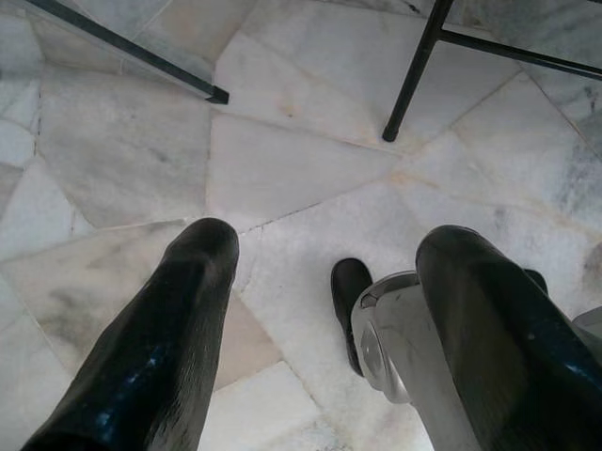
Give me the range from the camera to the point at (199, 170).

roughly 639 mm

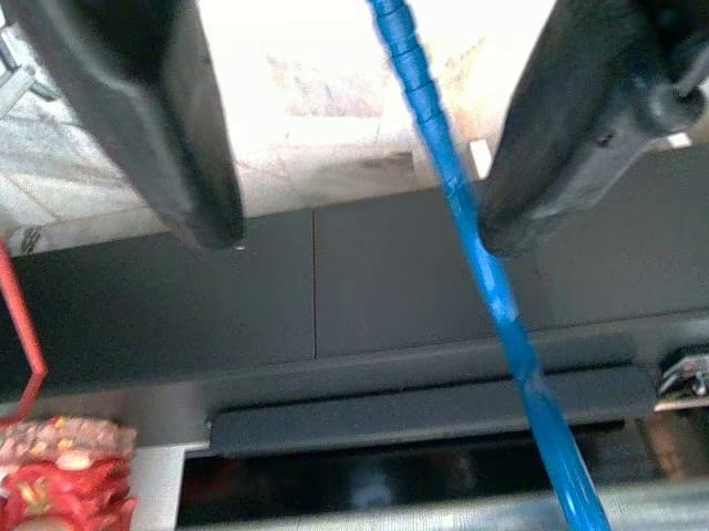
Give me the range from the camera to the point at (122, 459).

roughly 902 mm

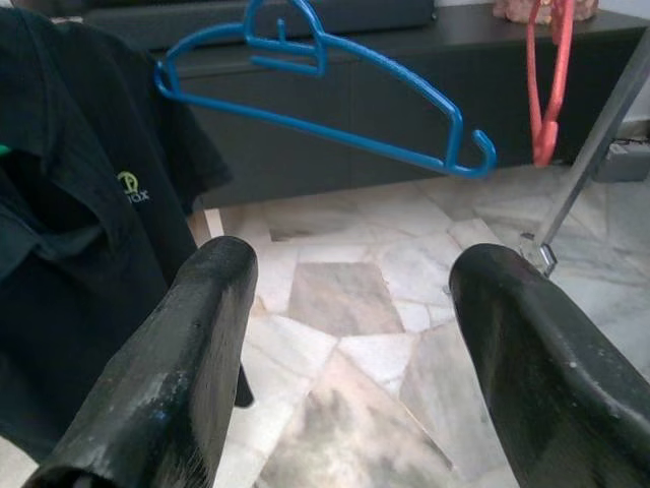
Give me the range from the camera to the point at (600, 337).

roughly 63 mm

